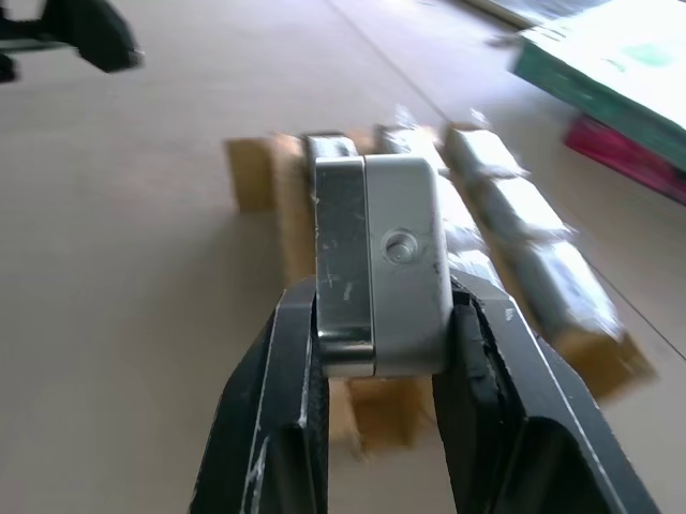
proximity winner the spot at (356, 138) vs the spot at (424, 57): spot at (356, 138)
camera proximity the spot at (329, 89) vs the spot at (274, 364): spot at (274, 364)
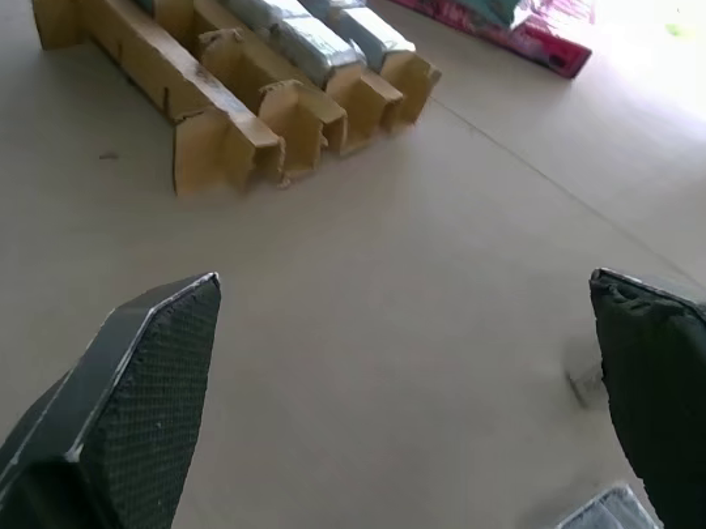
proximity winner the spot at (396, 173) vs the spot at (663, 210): spot at (396, 173)
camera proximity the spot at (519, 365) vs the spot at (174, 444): spot at (174, 444)
